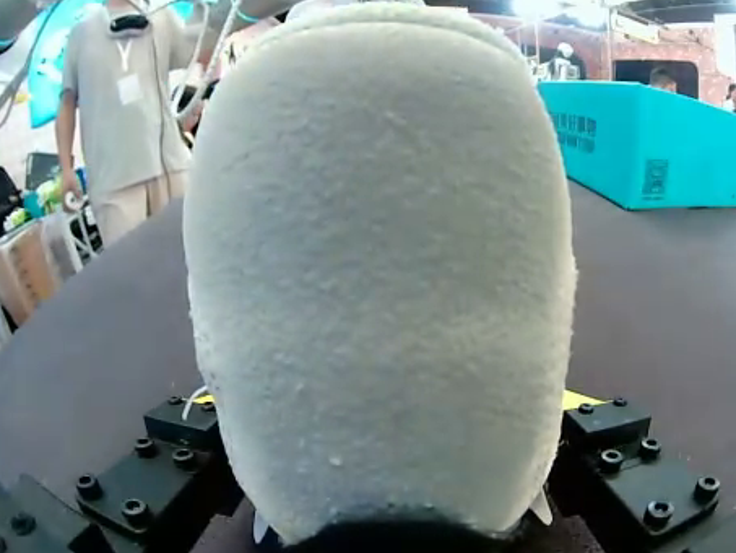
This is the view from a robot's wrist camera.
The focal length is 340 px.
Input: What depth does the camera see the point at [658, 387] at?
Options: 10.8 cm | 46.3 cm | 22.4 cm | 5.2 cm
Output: 10.8 cm
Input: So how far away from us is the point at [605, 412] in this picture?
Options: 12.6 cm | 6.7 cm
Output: 6.7 cm
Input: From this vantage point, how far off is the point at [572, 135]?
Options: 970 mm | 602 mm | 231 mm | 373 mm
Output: 373 mm
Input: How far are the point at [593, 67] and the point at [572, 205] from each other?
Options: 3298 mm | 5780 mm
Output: 5780 mm
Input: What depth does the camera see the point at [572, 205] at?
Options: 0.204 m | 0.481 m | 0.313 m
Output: 0.313 m
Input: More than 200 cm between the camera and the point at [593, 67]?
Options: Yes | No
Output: Yes
